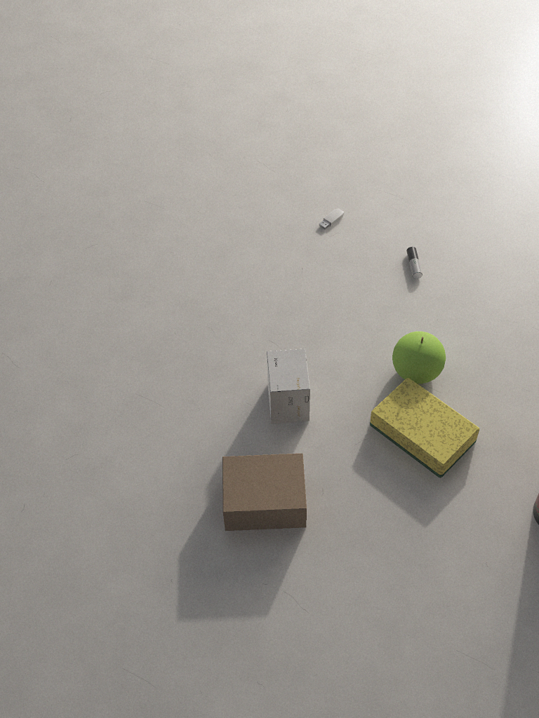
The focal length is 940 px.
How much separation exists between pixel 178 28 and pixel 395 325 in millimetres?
774

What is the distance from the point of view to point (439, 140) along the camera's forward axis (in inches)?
59.41

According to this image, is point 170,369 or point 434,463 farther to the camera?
point 170,369

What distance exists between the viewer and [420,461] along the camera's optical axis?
1149 mm

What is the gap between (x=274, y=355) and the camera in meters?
1.167

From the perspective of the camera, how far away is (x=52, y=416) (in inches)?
47.41

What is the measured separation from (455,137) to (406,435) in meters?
0.598

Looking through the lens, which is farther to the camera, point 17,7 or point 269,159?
point 17,7

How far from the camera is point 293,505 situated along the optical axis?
1.069 meters

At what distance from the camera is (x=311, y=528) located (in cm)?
110.4

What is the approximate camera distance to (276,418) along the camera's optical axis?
1.183 metres

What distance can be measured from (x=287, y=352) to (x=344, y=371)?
106 mm

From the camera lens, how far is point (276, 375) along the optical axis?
3.769 feet

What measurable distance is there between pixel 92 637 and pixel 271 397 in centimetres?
34.3

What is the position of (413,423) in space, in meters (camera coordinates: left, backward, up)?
(-0.176, -1.152, -0.079)

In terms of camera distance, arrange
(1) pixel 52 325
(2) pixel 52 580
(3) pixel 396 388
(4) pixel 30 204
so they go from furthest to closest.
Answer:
(4) pixel 30 204
(1) pixel 52 325
(3) pixel 396 388
(2) pixel 52 580

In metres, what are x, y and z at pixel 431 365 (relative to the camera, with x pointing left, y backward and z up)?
(-0.204, -1.181, -0.008)
